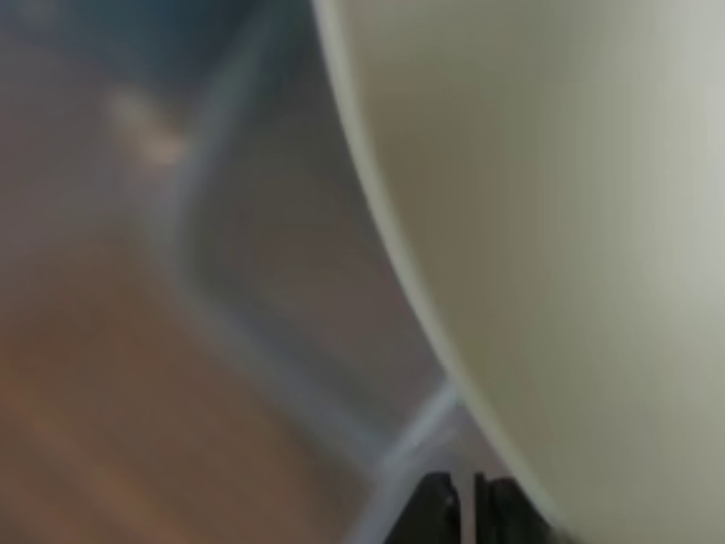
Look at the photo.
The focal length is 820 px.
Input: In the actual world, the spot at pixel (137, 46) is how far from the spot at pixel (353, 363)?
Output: approx 77 millimetres
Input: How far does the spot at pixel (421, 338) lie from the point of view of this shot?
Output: 161 millimetres from the camera.
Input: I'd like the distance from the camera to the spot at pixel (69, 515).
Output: The spot at pixel (69, 515) sits about 214 millimetres away.
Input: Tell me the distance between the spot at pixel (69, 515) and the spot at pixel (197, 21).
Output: Best guess: 125 millimetres.
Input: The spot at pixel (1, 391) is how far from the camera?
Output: Roughly 211 millimetres from the viewpoint.
